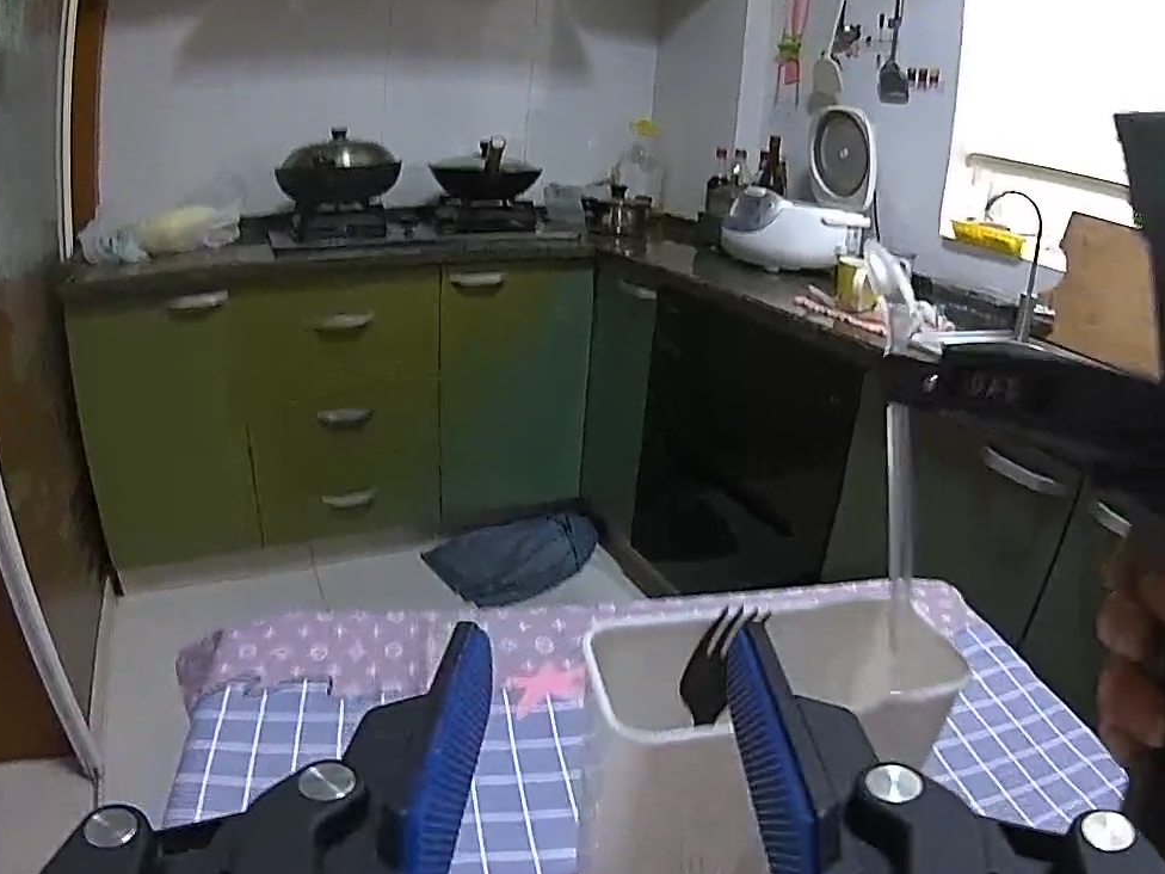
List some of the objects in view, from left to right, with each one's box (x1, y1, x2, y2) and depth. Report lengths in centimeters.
gas stove: [245, 197, 578, 253]; 168.0 cm
black wok: [276, 127, 401, 214]; 155.4 cm
black wok: [430, 140, 542, 204]; 172.7 cm
black fork: [679, 608, 770, 726]; 28.4 cm
white rice cooker: [720, 105, 876, 271]; 153.4 cm

